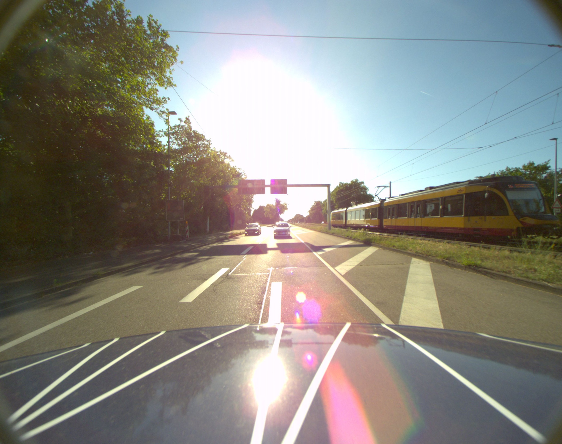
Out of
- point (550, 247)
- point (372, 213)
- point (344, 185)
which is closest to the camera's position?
point (550, 247)

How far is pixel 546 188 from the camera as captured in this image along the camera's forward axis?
920 centimetres

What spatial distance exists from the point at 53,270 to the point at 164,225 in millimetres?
9591

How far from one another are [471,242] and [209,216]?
30.3 meters

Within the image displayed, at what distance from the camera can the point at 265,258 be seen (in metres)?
9.13

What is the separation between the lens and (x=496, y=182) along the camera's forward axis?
33.7 ft

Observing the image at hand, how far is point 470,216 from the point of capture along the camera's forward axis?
1157 cm

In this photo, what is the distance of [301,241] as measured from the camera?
17.3 meters

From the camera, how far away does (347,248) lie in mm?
11983

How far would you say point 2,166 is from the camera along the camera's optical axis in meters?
6.44

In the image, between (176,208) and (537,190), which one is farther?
(176,208)

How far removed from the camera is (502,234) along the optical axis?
9.82m

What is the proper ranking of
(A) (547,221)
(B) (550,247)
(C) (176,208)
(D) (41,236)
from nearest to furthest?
(D) (41,236) → (A) (547,221) → (B) (550,247) → (C) (176,208)

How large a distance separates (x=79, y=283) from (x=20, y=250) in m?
4.70

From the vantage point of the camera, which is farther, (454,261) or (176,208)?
(176,208)

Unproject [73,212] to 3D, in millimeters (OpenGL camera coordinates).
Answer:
(-10422, 596, -9843)

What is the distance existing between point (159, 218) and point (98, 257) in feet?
26.9

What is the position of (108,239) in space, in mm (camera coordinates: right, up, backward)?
(-9951, -887, -11303)

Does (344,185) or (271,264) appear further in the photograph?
(344,185)

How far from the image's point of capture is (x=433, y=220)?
1400 centimetres

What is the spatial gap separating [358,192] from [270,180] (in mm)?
59862

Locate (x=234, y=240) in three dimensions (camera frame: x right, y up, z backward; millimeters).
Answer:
(-4399, -1542, -18296)

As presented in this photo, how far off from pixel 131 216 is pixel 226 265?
40.5ft
